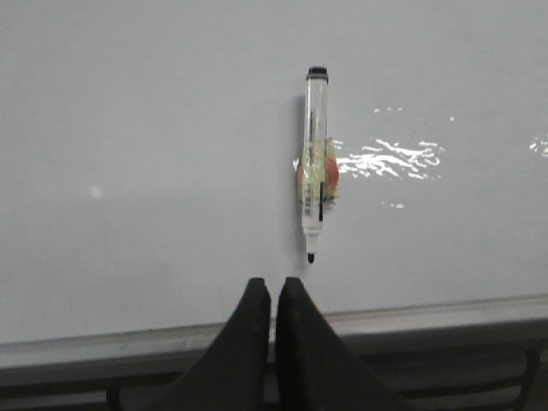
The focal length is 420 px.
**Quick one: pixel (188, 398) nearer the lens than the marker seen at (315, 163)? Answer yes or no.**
yes

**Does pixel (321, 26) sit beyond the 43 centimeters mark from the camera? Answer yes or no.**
no

